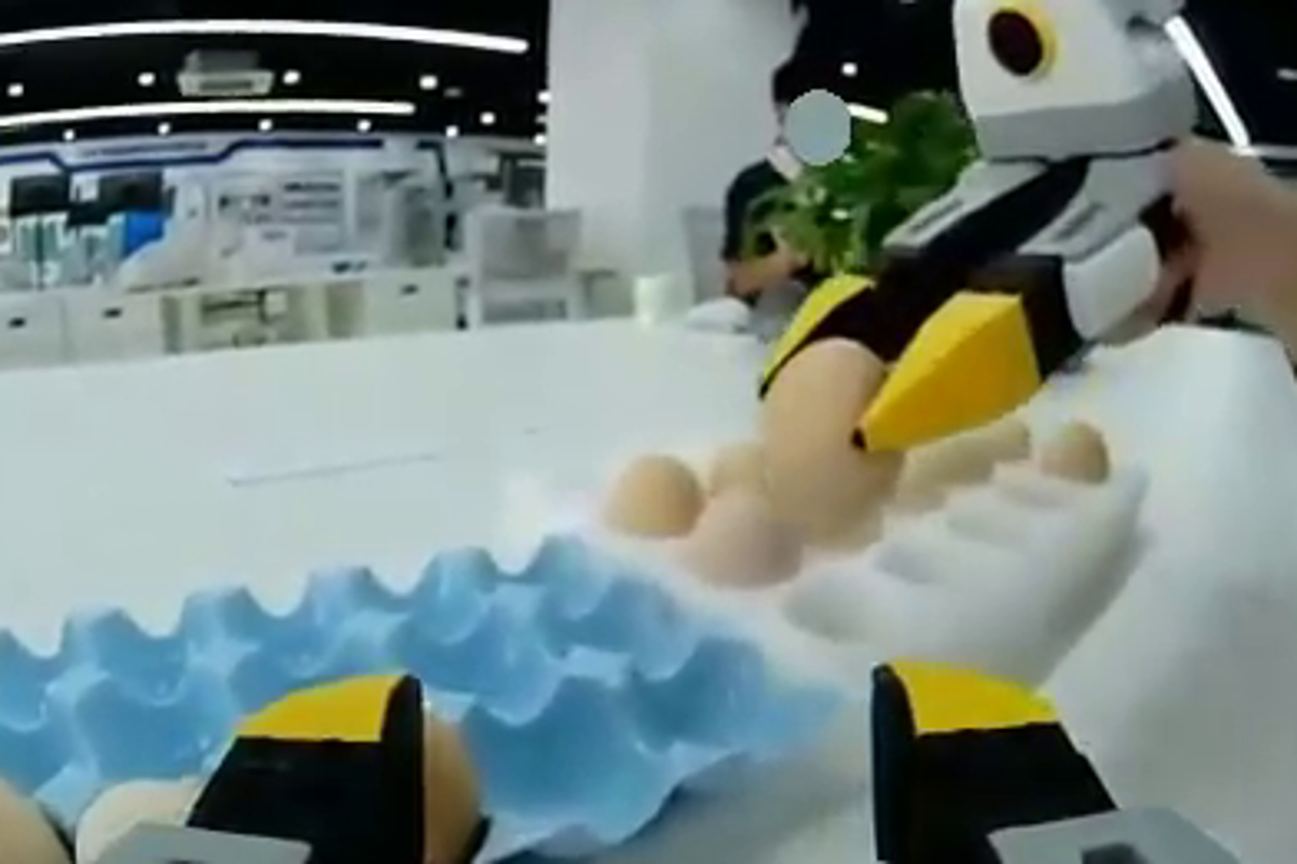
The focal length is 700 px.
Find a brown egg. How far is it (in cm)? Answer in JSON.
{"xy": [828, 481], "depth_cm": 16.4}
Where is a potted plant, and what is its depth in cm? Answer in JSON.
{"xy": [904, 163], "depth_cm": 73.9}
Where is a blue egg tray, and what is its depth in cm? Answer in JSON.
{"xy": [593, 696], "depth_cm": 17.1}
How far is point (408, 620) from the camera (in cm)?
19.7
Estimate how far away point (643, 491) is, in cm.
29.0
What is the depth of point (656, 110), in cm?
341.2
